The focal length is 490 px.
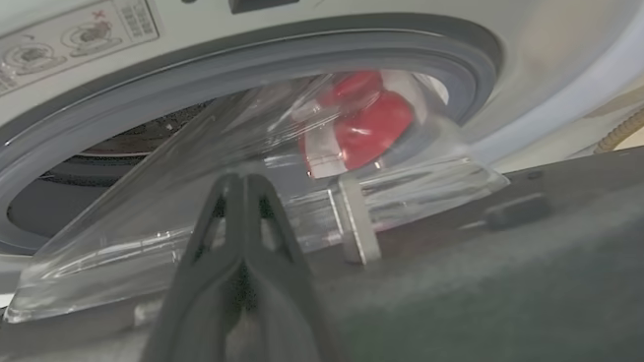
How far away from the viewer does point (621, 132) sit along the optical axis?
0.379 meters

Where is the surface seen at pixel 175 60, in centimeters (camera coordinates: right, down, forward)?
(-4.8, -4.0, 15.3)

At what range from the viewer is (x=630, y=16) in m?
0.238

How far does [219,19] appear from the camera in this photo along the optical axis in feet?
0.461

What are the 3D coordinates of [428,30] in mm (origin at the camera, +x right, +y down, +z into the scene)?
(39, -57, 192)

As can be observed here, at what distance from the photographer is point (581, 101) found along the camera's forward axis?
0.315 metres

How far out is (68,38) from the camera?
12.3 centimetres

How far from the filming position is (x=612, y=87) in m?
0.298

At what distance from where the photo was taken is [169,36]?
0.457ft

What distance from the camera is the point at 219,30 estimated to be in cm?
14.6

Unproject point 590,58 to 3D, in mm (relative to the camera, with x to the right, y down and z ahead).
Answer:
(135, -63, 275)

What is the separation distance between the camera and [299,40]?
0.169 meters
